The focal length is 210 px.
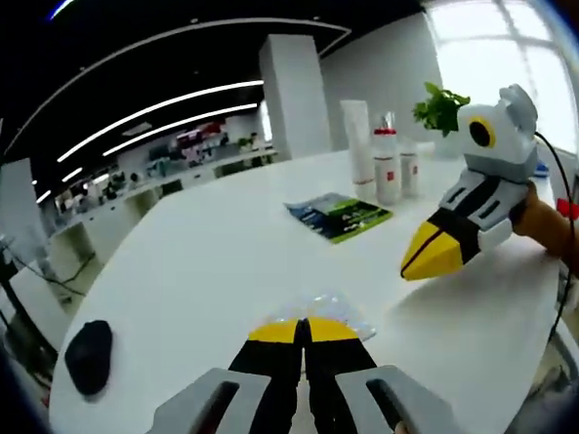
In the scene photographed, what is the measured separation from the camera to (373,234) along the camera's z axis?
0.251 metres

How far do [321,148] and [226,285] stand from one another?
2989 millimetres

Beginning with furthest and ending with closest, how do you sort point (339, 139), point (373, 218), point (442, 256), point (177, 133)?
1. point (177, 133)
2. point (339, 139)
3. point (373, 218)
4. point (442, 256)

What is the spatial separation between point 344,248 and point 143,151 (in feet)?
19.018

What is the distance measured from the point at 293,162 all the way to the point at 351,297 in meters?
0.933

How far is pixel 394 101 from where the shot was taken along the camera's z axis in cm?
224.2

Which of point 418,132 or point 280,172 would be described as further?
point 418,132

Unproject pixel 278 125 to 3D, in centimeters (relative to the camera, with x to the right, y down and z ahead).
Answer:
(-16.6, -134.2, 281.8)

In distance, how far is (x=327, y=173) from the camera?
640 millimetres

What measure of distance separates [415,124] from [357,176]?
255.4 centimetres

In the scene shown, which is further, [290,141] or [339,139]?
[339,139]

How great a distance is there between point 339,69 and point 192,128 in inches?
144.26

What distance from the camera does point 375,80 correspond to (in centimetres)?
236.6

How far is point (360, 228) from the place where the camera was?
267 millimetres

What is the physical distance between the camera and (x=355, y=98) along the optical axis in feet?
9.410

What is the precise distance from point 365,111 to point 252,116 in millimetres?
5239

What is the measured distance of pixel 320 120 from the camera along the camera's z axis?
2.786 m

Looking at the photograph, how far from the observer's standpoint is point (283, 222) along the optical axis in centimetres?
33.5

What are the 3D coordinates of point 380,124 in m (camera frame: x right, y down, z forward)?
(0.177, -0.185, 0.351)

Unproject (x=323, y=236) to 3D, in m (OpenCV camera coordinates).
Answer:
(0.045, 0.026, 0.270)

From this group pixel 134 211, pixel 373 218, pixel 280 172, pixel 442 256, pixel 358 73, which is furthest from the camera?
pixel 358 73

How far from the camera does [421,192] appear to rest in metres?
0.362

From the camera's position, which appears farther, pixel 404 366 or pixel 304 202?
pixel 304 202
